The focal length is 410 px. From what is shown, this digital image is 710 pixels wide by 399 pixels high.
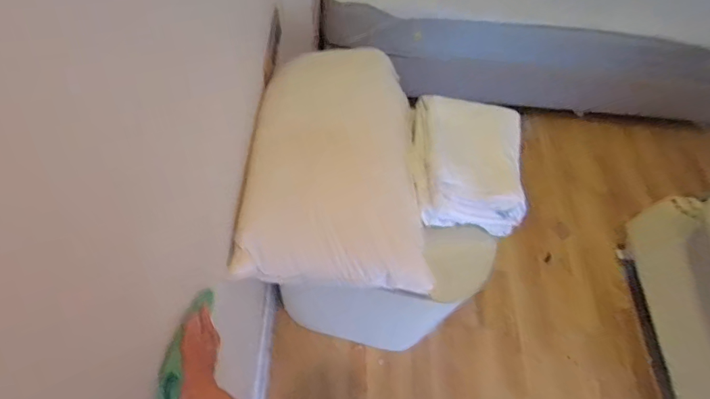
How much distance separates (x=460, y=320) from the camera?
150.8 cm

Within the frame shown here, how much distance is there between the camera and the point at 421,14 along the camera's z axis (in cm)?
151.4

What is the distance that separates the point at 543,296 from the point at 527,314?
0.09 m

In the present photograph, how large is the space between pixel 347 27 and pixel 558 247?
44.70 inches

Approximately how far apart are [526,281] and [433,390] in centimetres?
50.4

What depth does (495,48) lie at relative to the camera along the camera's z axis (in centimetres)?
140.5

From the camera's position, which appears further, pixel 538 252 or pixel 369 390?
pixel 538 252

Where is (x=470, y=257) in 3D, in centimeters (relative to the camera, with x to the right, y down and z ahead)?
(29.4, 14.7, 105.3)

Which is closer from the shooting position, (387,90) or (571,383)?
(387,90)

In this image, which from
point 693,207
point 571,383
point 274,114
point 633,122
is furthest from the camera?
point 633,122

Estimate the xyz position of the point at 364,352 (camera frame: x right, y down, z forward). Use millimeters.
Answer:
(30, 496, 1344)

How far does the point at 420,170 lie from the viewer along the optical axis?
936 mm

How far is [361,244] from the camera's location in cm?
81.7

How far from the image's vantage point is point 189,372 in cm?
49.5

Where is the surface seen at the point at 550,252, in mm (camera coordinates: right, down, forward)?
(741, 201, 1569)

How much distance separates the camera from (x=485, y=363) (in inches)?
60.06

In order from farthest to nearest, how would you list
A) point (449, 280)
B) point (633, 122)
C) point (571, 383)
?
point (633, 122), point (571, 383), point (449, 280)

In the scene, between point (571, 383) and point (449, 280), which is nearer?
point (449, 280)

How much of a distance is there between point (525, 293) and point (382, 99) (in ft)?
3.06

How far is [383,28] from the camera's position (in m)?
1.63

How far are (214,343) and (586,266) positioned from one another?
4.344ft

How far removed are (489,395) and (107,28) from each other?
1.58m

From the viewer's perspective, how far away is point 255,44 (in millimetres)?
929
